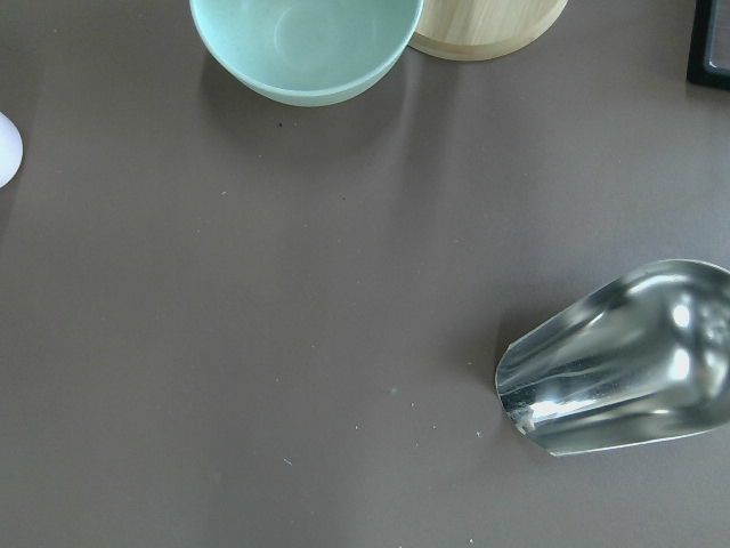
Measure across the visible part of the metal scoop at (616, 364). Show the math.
True size ≈ 9.6 cm
Opposite edges: (605, 285), (629, 445)
Size in the image = sqrt((629 - 605)^2 + (445 - 285)^2) = 162 px
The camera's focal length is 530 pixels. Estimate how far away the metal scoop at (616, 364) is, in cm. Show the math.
Distance from the camera = focal length * true size / size in the image = 530 * 9.6 / 162 = 31.4 cm
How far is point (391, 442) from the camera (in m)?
0.326
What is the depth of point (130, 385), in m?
0.331
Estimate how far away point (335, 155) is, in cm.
34.8
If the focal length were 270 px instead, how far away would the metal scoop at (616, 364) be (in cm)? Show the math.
Distance from the camera = focal length * true size / size in the image = 270 * 9.6 / 162 = 16.0 cm
